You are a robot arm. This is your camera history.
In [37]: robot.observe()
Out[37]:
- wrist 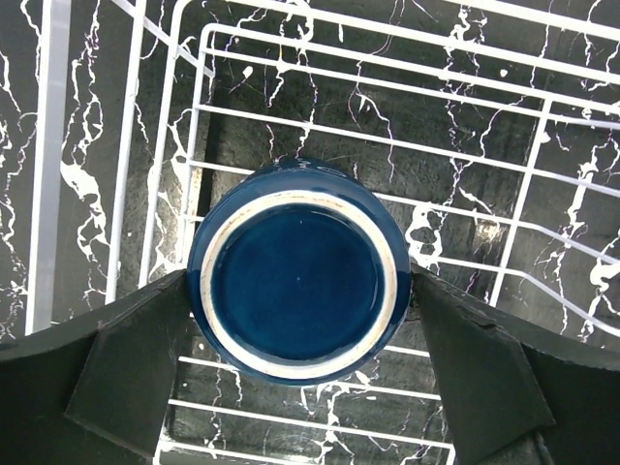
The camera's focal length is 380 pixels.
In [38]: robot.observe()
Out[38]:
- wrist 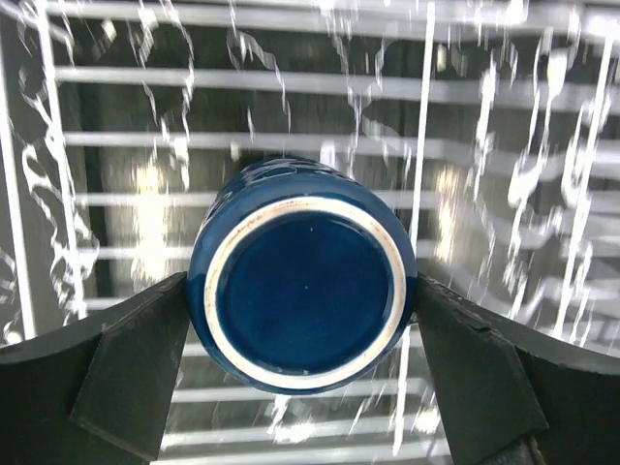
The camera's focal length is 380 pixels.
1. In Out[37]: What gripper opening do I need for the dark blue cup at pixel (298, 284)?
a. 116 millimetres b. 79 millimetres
b
